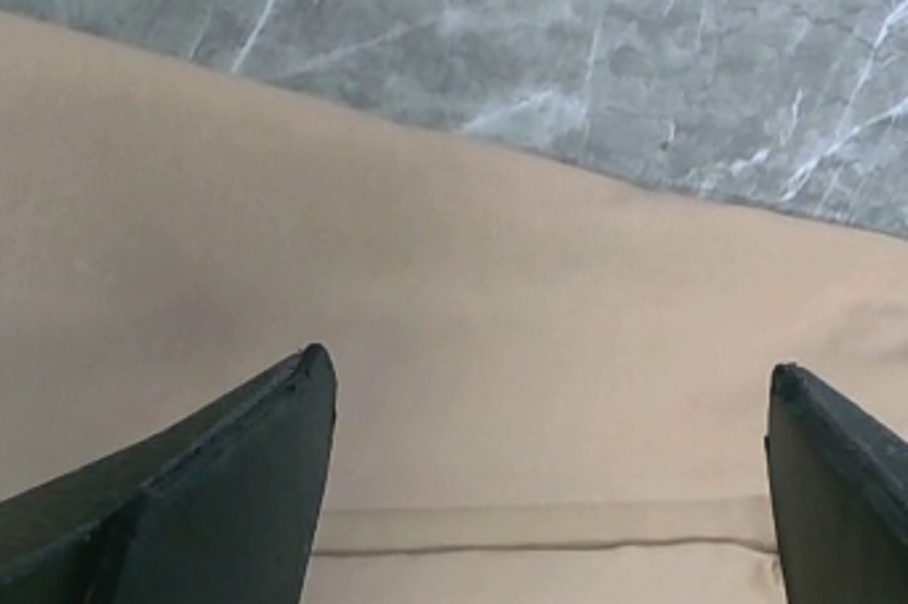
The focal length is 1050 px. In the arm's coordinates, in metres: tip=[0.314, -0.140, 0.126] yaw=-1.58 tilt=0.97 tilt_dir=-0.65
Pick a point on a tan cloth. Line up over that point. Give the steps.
Tan cloth: pixel (35, 238)
Where the gripper would land: (236, 275)
Offset right in the image ≈ -0.040 m
Offset up in the image ≈ 0.012 m
Image right, in the arm's axes = (cos(yaw), sin(yaw)) = (cos(-1.58), sin(-1.58)) = (-0.009, -1.000)
Image up, in the arm's axes = (-sin(yaw), cos(yaw)) = (1.000, -0.009)
Move = offset right × image right + offset up × image up = -0.040 × (-0.009, -1.000) + 0.012 × (1.000, -0.009) = (0.012, 0.040) m
New position = tip + move = (0.314, -0.140) + (0.012, 0.040) = (0.326, -0.100) m
Distance to move = √(0.012² + 0.040²) = 0.042 m
Lined up to begin with (within 0.02 m)? 0.042 ≥ 0.02, so no
